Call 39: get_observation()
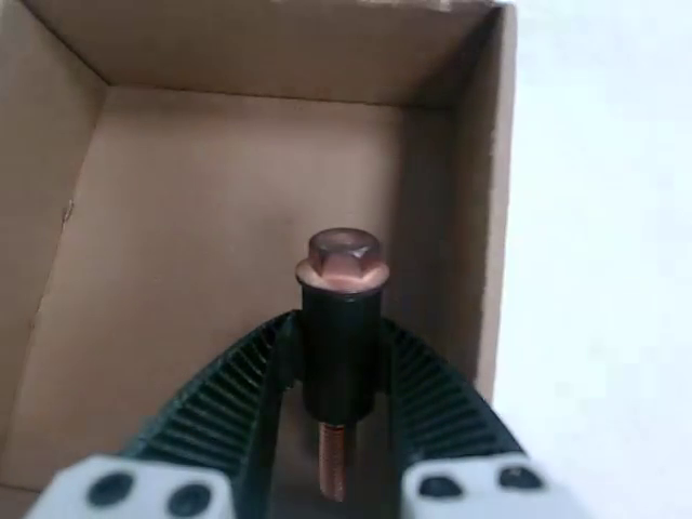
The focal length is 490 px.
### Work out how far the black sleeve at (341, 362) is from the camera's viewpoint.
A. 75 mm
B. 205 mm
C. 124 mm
C. 124 mm

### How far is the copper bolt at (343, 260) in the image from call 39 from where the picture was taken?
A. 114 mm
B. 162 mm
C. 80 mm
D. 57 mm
A. 114 mm

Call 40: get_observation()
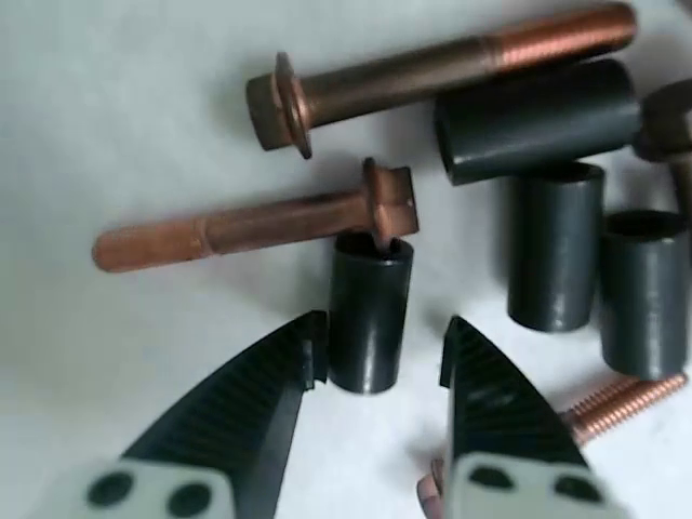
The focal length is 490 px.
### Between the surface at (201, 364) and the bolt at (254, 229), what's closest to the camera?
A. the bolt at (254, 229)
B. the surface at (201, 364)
A. the bolt at (254, 229)

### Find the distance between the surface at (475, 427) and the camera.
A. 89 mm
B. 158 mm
A. 89 mm

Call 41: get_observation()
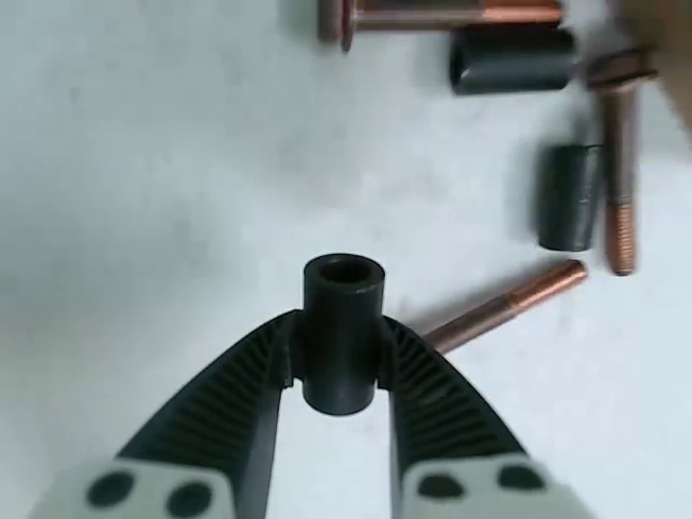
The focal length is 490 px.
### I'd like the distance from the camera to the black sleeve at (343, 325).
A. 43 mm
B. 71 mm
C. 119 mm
C. 119 mm

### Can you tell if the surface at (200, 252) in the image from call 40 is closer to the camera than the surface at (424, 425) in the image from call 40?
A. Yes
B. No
A. Yes

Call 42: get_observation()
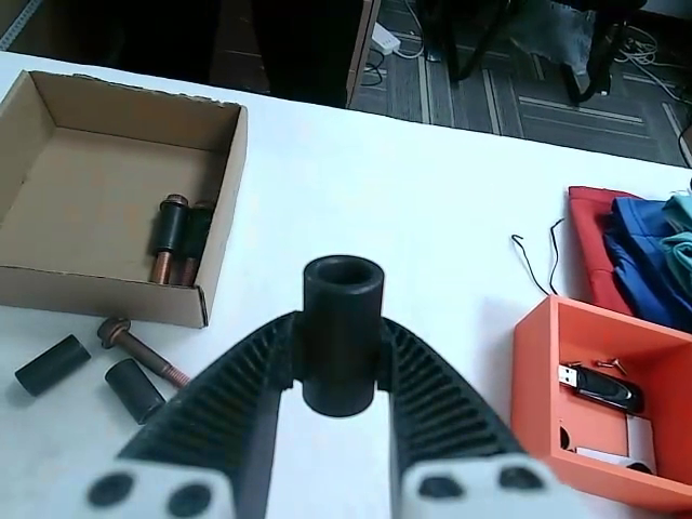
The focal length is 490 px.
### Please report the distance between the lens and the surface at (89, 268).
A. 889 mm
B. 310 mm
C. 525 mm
B. 310 mm

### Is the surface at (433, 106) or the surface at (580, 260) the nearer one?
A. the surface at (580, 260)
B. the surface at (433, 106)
A. the surface at (580, 260)

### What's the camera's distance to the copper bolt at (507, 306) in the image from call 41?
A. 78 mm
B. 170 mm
B. 170 mm

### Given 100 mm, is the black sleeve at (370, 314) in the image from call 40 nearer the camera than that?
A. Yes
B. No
B. No

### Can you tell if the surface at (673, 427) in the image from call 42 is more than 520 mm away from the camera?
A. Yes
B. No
B. No

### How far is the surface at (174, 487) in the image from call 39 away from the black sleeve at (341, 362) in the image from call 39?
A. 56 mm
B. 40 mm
A. 56 mm

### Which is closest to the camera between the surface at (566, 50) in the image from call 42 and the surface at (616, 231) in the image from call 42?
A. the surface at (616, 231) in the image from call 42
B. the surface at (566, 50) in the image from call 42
A. the surface at (616, 231) in the image from call 42

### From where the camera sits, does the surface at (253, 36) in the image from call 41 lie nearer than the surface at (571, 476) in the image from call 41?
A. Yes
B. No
A. Yes

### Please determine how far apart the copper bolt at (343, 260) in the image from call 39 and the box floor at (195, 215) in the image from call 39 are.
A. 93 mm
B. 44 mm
A. 93 mm

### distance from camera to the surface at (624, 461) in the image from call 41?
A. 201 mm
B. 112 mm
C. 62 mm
A. 201 mm

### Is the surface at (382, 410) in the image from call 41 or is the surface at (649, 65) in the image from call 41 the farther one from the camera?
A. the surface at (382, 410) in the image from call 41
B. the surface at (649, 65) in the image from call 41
A. the surface at (382, 410) in the image from call 41

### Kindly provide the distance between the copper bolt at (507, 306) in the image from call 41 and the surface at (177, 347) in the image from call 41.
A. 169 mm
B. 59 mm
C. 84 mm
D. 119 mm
D. 119 mm

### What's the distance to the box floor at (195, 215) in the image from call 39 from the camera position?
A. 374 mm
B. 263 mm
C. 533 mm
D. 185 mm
D. 185 mm

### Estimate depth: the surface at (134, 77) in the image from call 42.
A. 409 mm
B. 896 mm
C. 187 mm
A. 409 mm

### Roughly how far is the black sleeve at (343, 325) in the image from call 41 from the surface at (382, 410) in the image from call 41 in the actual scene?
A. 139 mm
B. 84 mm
B. 84 mm

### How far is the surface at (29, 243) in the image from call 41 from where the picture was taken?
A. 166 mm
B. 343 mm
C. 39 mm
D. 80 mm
A. 166 mm

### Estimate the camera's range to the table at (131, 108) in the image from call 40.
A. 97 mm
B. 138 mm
B. 138 mm

